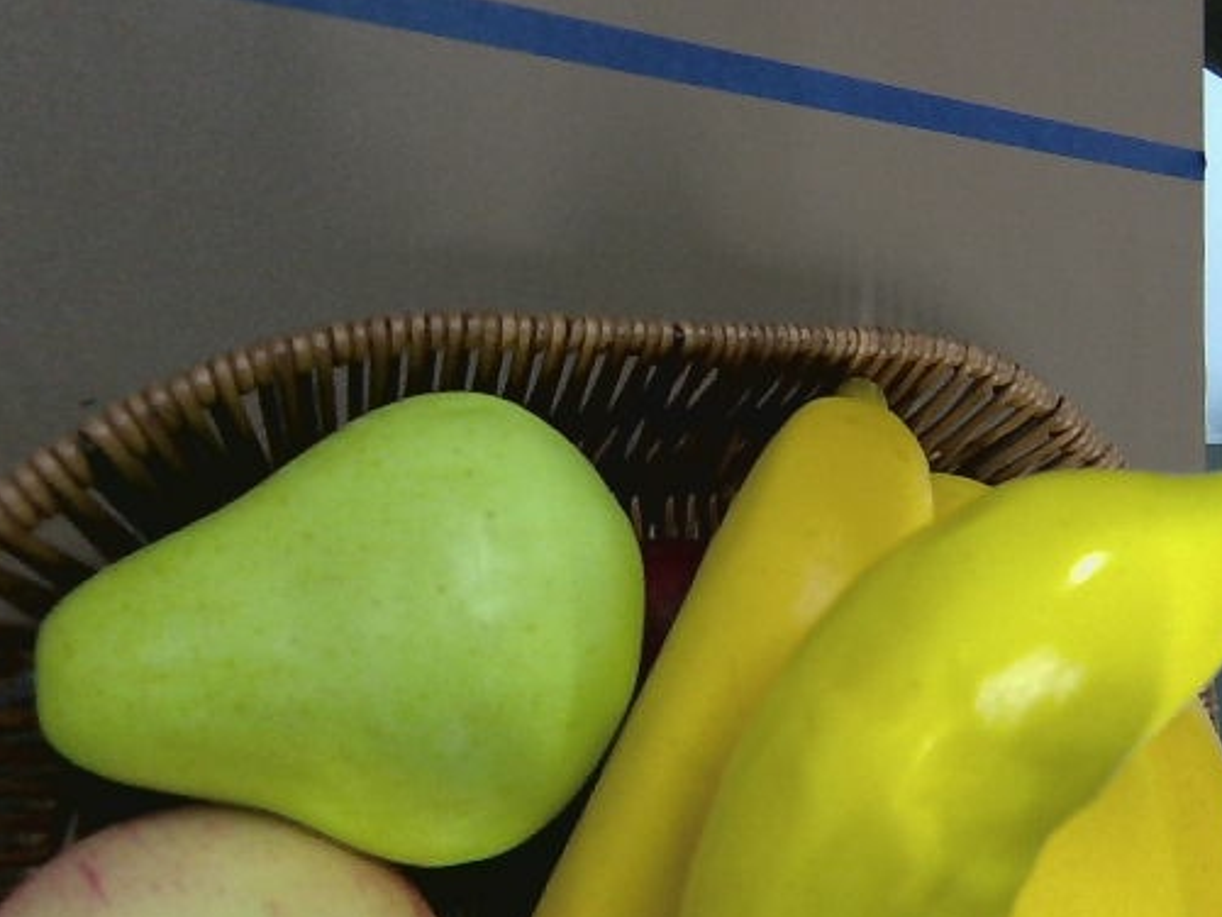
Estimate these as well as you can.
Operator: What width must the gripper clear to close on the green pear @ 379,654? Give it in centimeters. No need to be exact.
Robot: 8 cm
